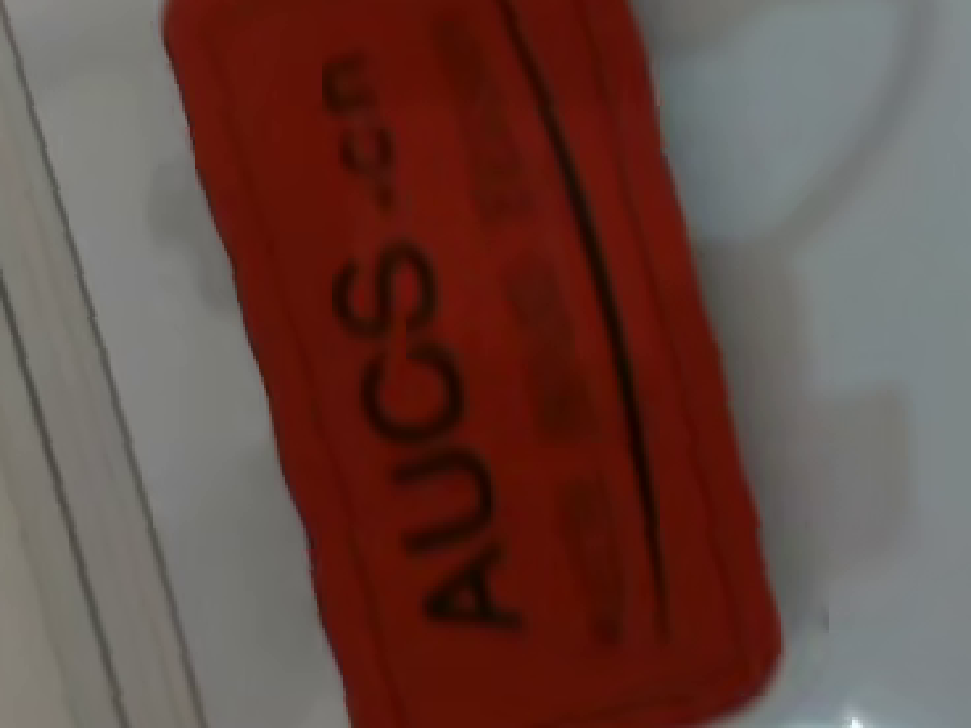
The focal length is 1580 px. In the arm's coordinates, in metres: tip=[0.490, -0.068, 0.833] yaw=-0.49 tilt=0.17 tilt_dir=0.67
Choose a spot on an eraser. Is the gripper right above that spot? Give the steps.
Eraser: at (468, 336)
Going straight down, the gripper lands at: (479, 259)
Gap right in the image: about -0.002 m
Gap up in the image: about -0.010 m
Image right, in the arm's axes = (cos(yaw), sin(yaw)) = (cos(-0.49), sin(-0.49)) = (0.882, -0.471)
Image up, in the arm's axes = (-sin(yaw), cos(yaw)) = (0.471, 0.882)
Move = gap right * image right + gap up * image up = -0.002 * (0.882, -0.471) + (-0.010) * (0.471, 0.882) = (-0.006, -0.008) m
Target = tip + move = (0.490, -0.068) + (-0.006, -0.008) = (0.484, -0.076) m
Distance to move = sqrt((-0.006)^2 + (-0.008)^2) = 0.010 m
Lined up (within 0.02 m)? 0.010 < 0.02, so yes
